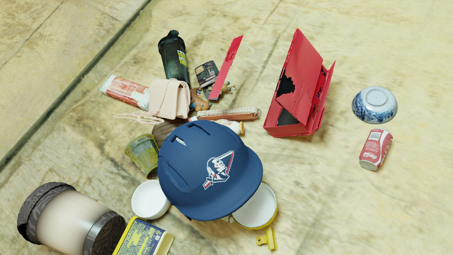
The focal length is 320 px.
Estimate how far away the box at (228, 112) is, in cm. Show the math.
Endpoints: (196, 115), (260, 113)
True size ≈ 18.9 cm
Size in pixels = √((260 − 196)² + (115 − 113)²) = 64 px
Distance from the camera = focal length × true size / size in pixels = 320 × 18.9 / 64 = 94.5 cm
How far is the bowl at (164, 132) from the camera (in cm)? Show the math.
Endpoints: (158, 146), (186, 119)
True size ≈ 12.2 cm
Size in pixels = √((186 − 158)² + (146 − 119)²) = 39 px
Distance from the camera = focal length × true size / size in pixels = 320 × 12.2 / 39 = 100.1 cm
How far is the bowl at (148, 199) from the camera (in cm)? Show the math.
Endpoints: (140, 184), (158, 218)
True size ≈ 10.5 cm
Size in pixels = √((158 − 140)² + (218 − 184)²) = 38 px
Distance from the camera = focal length × true size / size in pixels = 320 × 10.5 / 38 = 88.4 cm
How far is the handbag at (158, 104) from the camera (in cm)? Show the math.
Endpoints: (113, 115), (188, 110)
True size ≈ 21.8 cm
Size in pixels = √((188 − 113)² + (115 − 110)²) = 75 px
Distance from the camera = focal length × true size / size in pixels = 320 × 21.8 / 75 = 93.0 cm
